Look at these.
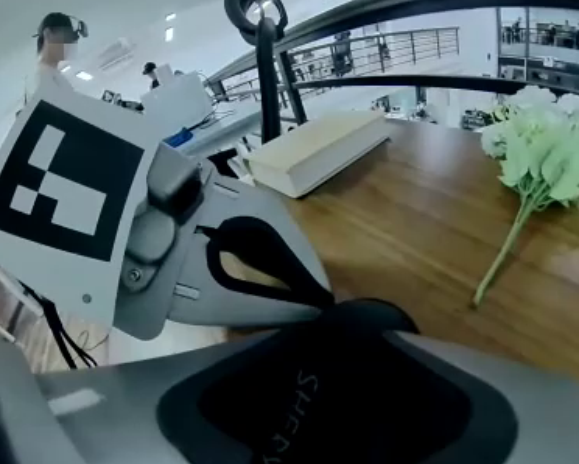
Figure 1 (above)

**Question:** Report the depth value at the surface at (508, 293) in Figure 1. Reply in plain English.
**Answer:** The z-distance from the camera to the surface at (508, 293) in Figure 1 is 0.124 metres.

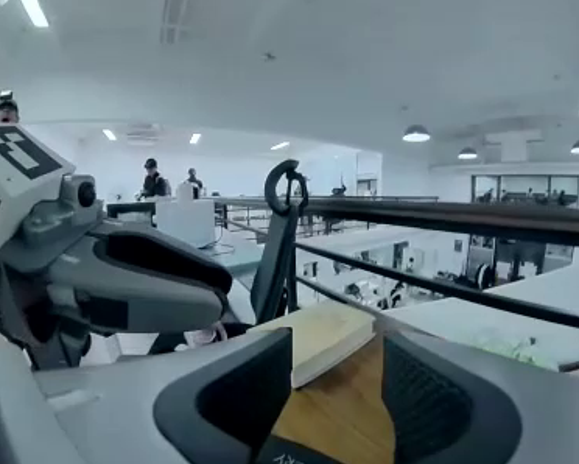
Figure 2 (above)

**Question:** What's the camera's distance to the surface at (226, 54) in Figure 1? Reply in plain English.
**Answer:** The camera depth at the surface at (226, 54) in Figure 1 is 3.954 metres.

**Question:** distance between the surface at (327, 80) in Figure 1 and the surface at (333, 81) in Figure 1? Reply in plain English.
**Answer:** A string stretched from the surface at (327, 80) in Figure 1 to the surface at (333, 81) in Figure 1 would measure 0.033 metres.

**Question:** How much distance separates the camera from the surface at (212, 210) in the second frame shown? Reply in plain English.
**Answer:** Along the camera's viewing axis, the surface at (212, 210) in the second frame shown is 1.271 metres out.

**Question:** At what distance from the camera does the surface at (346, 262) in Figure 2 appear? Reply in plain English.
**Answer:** The range from the camera to the surface at (346, 262) in Figure 2 is 0.869 metres.

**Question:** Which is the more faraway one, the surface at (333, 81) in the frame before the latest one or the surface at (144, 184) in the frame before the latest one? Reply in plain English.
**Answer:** Checking the surface at (333, 81) in the frame before the latest one against the surface at (144, 184) in the frame before the latest one, the farther from the camera turns out to be the surface at (333, 81) in the frame before the latest one.

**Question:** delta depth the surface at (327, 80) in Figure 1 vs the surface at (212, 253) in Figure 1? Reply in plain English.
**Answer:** The camera's distance to the surface at (327, 80) in Figure 1 is greater than its distance to the surface at (212, 253) in Figure 1 by 0.622 metres.

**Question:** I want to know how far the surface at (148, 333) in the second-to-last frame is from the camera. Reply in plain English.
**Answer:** From where the picture was taken, the surface at (148, 333) in the second-to-last frame is about 0.108 metres away.

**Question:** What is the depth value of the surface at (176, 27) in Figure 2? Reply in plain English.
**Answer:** The camera sees the surface at (176, 27) in Figure 2 at a depth of 2.355 metres.

